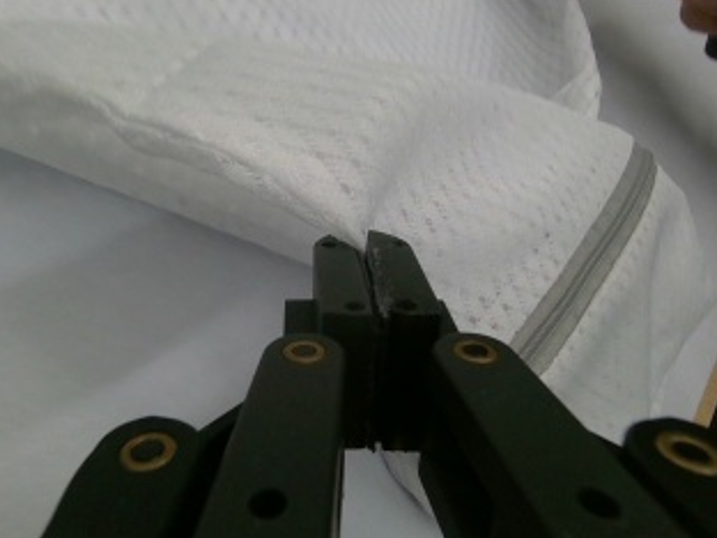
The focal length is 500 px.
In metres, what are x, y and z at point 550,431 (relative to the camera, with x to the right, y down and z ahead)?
(0.022, 0.019, 0.060)

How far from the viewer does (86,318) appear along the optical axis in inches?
4.76

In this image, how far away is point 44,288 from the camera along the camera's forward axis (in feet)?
0.388

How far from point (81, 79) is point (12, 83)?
0.014m

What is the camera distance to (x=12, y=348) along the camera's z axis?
11.1cm

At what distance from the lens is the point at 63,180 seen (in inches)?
5.04

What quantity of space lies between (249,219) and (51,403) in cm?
6.5

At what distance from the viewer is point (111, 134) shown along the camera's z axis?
0.341ft

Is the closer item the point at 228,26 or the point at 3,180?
the point at 3,180

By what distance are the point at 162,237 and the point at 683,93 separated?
0.349 meters

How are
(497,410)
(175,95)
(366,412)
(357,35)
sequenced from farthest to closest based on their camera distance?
(357,35) > (175,95) > (366,412) > (497,410)

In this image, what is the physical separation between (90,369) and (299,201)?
0.067 metres

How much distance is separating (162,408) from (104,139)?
68mm

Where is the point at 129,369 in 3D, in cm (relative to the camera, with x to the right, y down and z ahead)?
(-5.9, 2.6, 12.3)

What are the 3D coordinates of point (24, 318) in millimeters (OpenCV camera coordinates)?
(-82, 12, 114)

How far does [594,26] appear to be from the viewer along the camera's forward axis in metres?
0.310

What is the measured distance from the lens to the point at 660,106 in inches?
12.56

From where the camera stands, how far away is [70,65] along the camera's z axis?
0.106 m

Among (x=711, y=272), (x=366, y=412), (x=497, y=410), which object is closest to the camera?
(x=497, y=410)

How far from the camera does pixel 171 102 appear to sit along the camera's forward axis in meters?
0.111

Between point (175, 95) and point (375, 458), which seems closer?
point (175, 95)

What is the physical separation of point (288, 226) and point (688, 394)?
220 mm
